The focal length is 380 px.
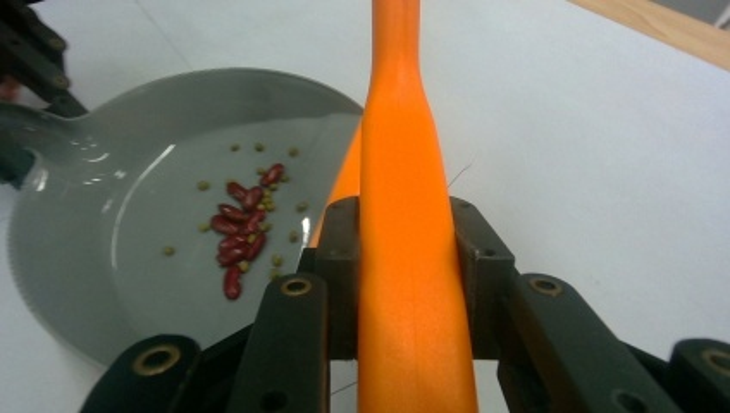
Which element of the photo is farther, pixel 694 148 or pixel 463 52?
pixel 463 52

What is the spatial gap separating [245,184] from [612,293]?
0.643ft

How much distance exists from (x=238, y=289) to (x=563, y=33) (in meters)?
0.31

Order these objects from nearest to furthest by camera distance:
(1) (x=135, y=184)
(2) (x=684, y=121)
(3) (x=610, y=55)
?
(1) (x=135, y=184) → (2) (x=684, y=121) → (3) (x=610, y=55)

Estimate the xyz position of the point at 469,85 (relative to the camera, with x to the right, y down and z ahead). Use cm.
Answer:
(7.3, -8.5, 26.1)

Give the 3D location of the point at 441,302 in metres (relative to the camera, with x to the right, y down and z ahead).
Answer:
(0.016, 0.020, 0.076)

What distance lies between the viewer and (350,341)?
0.258 ft

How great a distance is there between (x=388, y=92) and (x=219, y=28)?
9.82 inches

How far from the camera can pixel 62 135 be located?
19.8cm

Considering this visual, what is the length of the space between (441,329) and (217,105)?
210 mm

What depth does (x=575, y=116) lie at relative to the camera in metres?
0.24

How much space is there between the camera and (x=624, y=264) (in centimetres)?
18.2

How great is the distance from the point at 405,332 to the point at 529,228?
0.15 meters

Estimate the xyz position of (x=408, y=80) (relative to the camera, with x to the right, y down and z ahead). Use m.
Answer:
(0.015, -0.043, 0.127)

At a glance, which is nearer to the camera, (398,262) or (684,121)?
(398,262)

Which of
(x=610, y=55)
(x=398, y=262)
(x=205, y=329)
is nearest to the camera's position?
(x=398, y=262)

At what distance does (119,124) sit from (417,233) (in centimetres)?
20.1

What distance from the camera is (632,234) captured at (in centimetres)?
19.1

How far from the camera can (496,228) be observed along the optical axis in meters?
0.20

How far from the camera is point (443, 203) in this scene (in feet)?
0.30

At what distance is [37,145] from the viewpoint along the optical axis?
0.19 m

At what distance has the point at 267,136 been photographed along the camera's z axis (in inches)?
9.29

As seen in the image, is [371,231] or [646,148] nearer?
[371,231]
